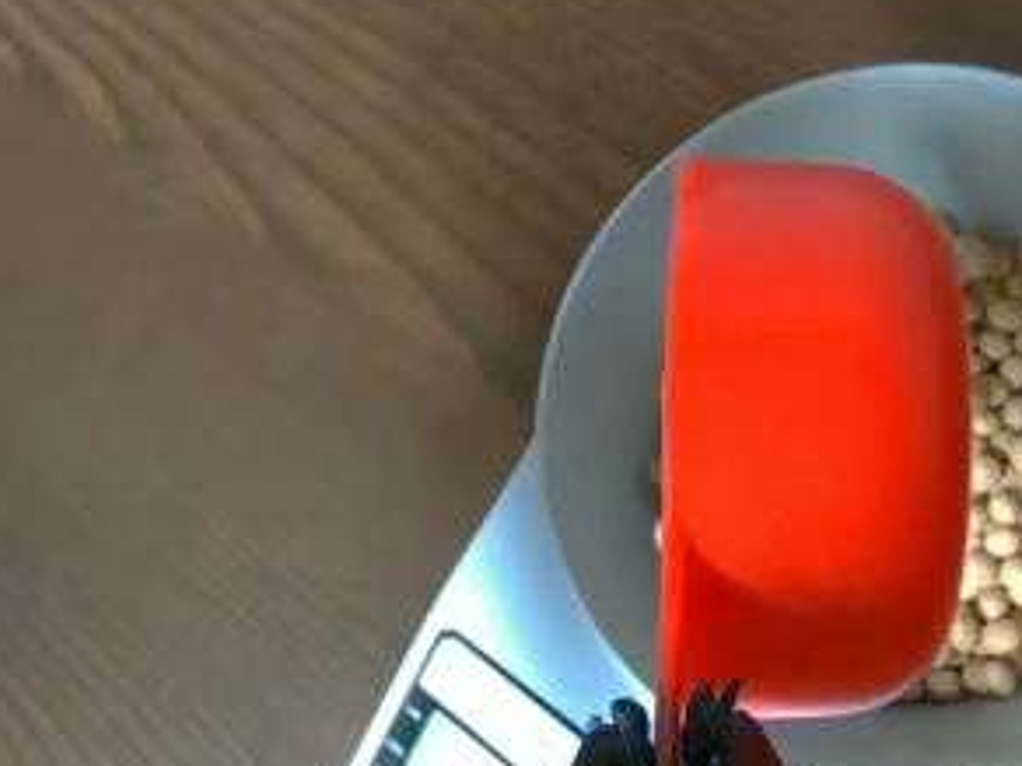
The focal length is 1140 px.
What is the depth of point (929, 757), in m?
0.181
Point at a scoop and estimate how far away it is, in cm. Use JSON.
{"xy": [817, 365], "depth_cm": 10.2}
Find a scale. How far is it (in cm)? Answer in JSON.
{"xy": [505, 676], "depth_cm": 26.7}
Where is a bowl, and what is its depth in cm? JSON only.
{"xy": [1020, 162], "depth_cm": 19.7}
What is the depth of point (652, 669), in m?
0.192
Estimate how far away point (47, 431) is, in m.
0.362
